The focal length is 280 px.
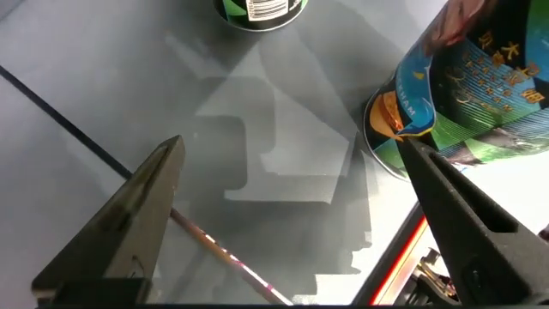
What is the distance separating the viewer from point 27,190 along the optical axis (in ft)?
0.533

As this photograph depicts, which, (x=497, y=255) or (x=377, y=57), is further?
(x=377, y=57)

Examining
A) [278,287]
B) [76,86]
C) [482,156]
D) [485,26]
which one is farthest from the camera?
[76,86]

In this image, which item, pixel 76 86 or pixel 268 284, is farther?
pixel 76 86

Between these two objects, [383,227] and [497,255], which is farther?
[383,227]

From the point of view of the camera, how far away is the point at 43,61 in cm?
17.9

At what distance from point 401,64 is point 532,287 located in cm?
9.0

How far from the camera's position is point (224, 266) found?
0.152 metres

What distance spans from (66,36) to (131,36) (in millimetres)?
43

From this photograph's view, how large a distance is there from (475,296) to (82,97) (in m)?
0.214

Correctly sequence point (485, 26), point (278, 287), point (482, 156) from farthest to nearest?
point (278, 287) > point (482, 156) > point (485, 26)

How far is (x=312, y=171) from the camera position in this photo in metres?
0.163

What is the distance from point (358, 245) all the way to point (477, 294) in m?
0.074

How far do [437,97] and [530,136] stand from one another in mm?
28

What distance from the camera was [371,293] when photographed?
150 mm

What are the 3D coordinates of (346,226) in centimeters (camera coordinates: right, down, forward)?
(4.0, 3.6, 15.6)

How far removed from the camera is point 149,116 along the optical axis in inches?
6.74

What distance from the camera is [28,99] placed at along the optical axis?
0.174 m

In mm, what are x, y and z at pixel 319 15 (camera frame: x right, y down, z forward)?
(30, -97, 185)

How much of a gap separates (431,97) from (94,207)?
176mm

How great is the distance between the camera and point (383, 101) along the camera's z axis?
13.7 cm

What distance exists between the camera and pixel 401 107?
0.390ft

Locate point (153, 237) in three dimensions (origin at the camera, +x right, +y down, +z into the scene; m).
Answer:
(-0.041, 0.026, 0.097)
